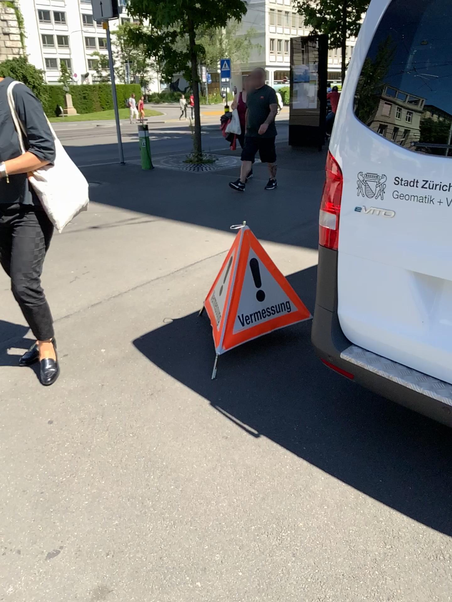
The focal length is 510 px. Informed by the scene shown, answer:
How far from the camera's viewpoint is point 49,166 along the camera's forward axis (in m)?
2.24

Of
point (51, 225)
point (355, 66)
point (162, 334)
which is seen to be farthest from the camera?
point (162, 334)

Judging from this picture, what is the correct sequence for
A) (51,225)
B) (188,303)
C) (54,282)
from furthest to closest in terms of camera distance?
(54,282), (188,303), (51,225)

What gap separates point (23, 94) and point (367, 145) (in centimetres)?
150

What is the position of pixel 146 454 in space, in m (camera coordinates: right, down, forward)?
(-0.33, 0.62, 2.03)

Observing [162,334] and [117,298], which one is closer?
[162,334]

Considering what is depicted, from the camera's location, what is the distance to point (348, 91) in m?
1.68

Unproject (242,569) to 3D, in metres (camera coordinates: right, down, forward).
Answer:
(0.05, 0.82, 1.53)

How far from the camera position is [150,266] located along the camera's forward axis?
398 centimetres

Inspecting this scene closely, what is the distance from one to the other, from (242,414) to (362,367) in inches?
25.5

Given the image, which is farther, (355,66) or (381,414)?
(381,414)

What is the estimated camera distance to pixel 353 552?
1583mm

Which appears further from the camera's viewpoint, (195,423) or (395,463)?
(195,423)

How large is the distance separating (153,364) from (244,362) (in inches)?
19.4

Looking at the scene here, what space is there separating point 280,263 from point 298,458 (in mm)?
2378

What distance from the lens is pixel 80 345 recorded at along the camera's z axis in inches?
115

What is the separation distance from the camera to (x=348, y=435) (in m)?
2.12

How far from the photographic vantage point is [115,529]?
5.51ft

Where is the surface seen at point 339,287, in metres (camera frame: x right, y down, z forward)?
(0.42, -0.05, 1.91)

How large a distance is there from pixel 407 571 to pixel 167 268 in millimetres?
2824

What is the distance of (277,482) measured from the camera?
188 cm

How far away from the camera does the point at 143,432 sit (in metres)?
2.16

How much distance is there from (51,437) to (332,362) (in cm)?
124
